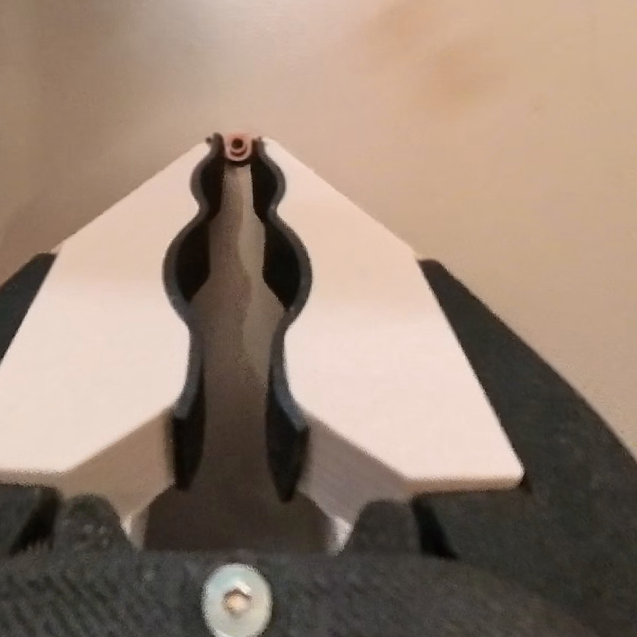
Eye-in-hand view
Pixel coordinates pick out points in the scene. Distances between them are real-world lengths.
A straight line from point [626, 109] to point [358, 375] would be 4.7 inches long.
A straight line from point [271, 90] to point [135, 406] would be 4.2 inches long.
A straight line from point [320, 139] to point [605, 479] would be 4.1 inches long.
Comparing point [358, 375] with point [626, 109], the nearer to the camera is point [358, 375].
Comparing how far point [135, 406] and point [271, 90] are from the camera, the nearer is point [135, 406].
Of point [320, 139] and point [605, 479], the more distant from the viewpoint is point [320, 139].
